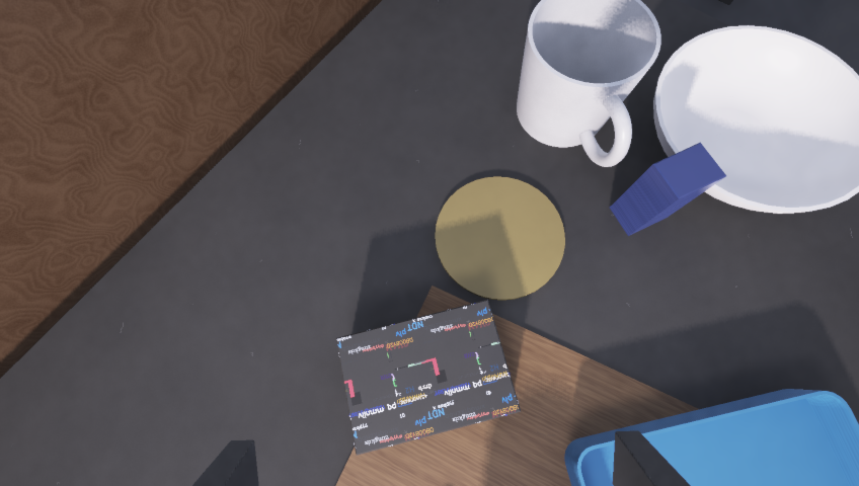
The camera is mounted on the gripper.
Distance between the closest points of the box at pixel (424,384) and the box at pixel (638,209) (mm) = 122
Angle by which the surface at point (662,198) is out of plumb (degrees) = 0
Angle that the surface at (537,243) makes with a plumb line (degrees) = 90
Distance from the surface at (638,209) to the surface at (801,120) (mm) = 166
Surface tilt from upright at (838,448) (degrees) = 0
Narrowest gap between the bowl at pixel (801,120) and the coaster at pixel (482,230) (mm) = 84
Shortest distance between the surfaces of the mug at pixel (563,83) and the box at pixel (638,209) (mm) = 17
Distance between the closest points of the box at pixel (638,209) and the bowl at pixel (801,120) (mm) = 5
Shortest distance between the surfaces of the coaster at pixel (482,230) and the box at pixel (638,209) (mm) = 39
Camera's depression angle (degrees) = 72
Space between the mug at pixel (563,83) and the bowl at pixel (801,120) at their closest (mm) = 18
